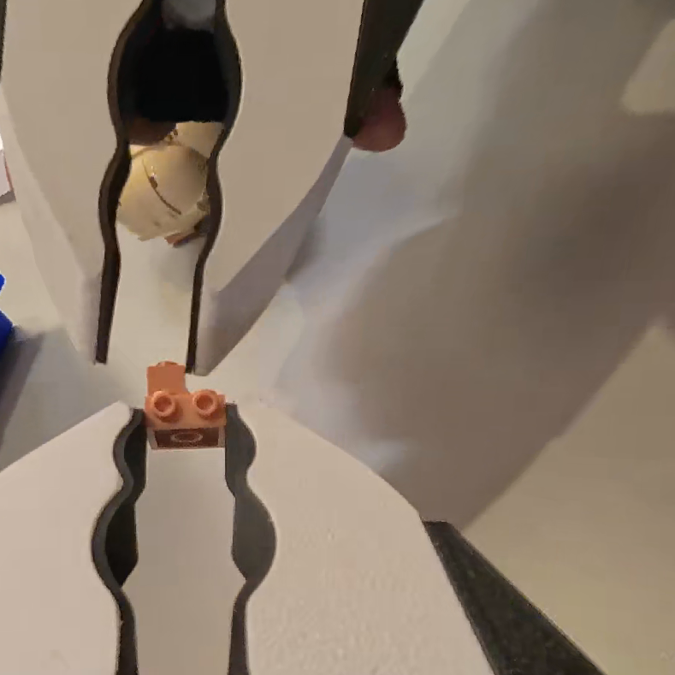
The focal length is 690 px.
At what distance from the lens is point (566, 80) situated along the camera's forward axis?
11.40 inches

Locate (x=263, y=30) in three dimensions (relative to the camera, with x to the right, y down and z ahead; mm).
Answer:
(-17, -56, 143)

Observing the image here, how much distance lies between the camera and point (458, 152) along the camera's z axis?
0.956 ft

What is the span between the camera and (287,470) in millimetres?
104

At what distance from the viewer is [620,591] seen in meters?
0.17

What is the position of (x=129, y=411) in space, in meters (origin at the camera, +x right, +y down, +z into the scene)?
(-0.037, 0.014, 0.115)

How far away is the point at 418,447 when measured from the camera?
0.714 feet

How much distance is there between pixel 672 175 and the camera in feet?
0.80

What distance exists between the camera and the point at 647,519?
180 mm

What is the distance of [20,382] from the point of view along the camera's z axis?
0.33 m

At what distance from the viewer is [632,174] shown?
0.25 meters
